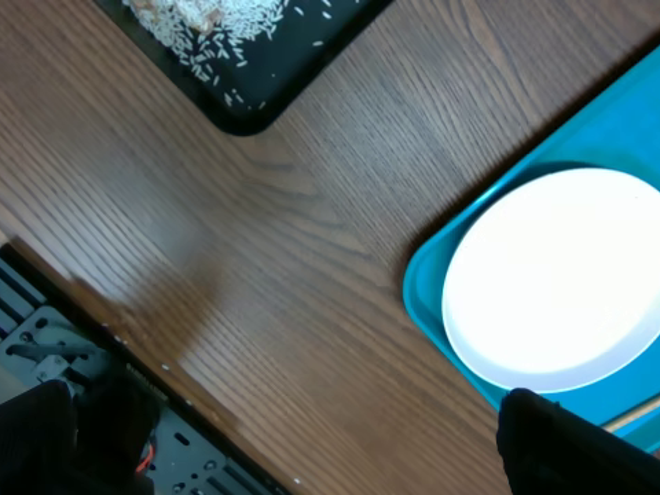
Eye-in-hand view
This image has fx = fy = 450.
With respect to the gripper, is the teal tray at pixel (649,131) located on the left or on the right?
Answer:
right
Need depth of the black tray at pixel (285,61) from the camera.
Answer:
298 mm
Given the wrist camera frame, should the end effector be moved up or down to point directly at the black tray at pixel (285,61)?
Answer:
up
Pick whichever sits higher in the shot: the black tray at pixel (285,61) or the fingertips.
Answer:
the black tray at pixel (285,61)
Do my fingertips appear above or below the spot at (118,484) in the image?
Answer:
above
